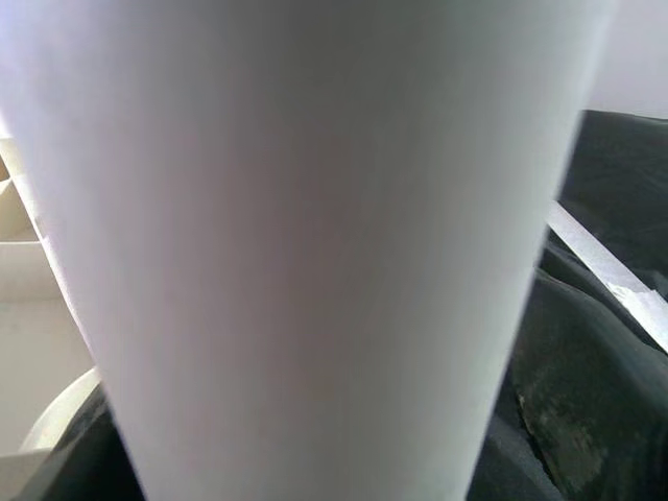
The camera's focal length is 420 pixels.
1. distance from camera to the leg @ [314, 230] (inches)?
2 inches
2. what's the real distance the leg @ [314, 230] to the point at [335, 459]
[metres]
0.04 metres
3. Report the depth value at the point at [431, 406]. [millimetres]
62 millimetres
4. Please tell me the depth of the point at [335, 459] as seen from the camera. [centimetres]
6 centimetres
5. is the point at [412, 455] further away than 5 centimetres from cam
Yes
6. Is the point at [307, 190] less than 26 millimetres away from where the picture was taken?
No
